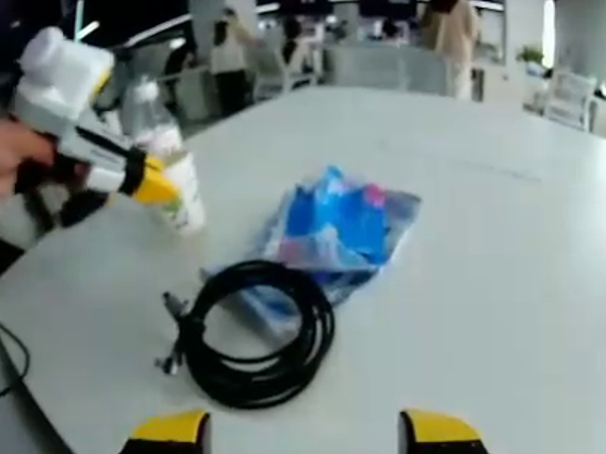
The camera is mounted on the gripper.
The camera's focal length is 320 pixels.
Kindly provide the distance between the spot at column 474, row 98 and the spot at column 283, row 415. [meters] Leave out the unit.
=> 3.293
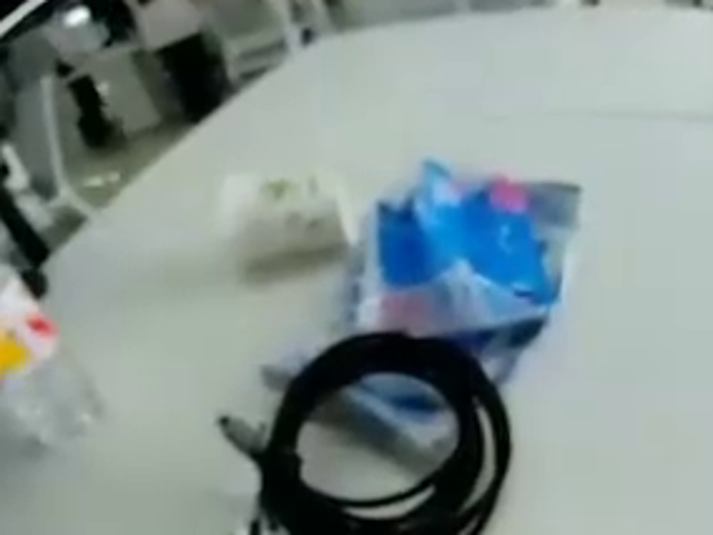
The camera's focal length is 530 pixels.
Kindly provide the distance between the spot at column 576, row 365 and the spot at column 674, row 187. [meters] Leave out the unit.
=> 0.202
